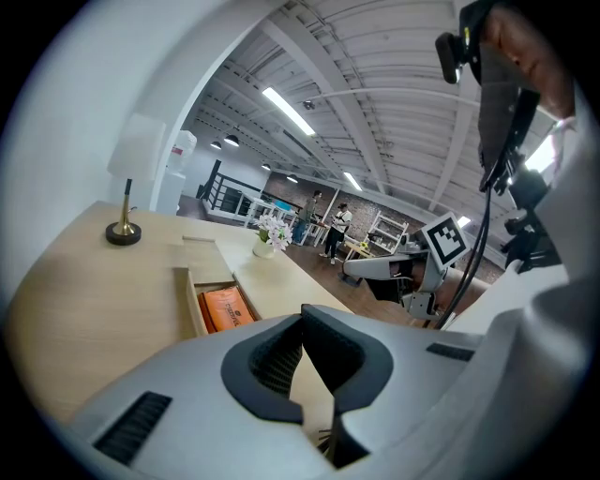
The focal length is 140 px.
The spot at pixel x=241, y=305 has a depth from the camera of 26 centimeters.
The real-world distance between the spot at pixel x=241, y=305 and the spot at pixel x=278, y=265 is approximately 41 centimeters.
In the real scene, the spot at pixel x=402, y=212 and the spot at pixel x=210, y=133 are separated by 683 centimeters, point to point.
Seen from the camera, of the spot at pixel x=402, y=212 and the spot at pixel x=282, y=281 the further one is the spot at pixel x=402, y=212.
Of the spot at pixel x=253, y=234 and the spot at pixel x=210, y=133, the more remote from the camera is the spot at pixel x=210, y=133.
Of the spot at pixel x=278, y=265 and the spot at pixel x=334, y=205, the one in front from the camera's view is the spot at pixel x=278, y=265.
